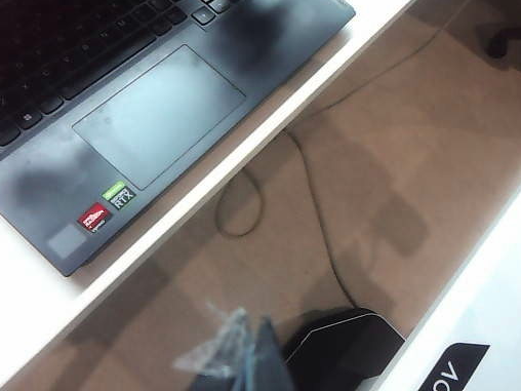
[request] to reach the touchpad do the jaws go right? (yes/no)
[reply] no
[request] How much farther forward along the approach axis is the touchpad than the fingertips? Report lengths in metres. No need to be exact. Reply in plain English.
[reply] Along the tool axis, the touchpad sits beyond the tool tip by 0.28 m.
